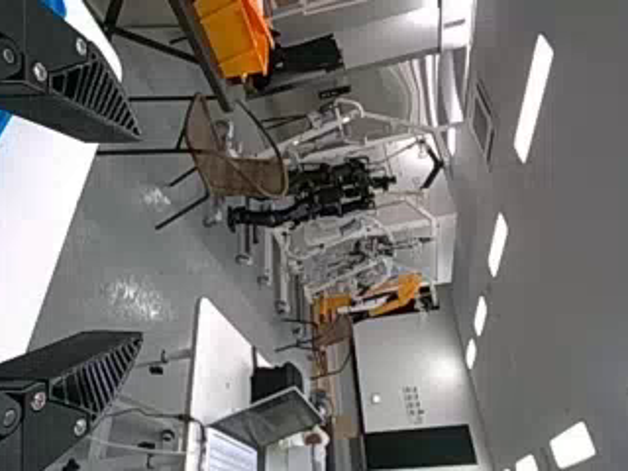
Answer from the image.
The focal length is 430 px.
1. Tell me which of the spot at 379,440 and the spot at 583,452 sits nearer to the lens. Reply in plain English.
Closer: the spot at 583,452
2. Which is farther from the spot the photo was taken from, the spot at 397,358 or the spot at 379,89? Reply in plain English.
Farther: the spot at 397,358
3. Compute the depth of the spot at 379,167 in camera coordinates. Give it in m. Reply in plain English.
Roughly 3.44m from the viewpoint.
